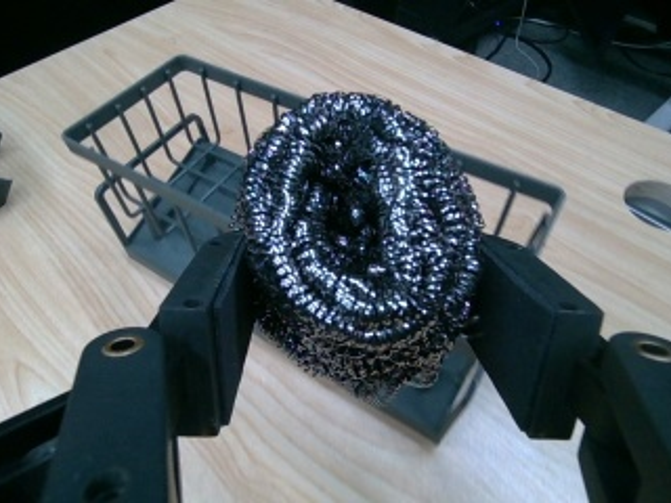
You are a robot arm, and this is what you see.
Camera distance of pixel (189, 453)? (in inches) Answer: Maybe 9.1 inches.
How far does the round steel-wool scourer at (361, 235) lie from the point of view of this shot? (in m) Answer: I'd estimate 0.085 meters.
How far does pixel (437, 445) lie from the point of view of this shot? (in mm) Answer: The depth is 233 millimeters.
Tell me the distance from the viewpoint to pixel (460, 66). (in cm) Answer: Around 44.1 centimeters.
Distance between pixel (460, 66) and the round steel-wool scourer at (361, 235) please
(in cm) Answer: 41.4 centimeters
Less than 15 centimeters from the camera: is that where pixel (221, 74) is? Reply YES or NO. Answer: NO
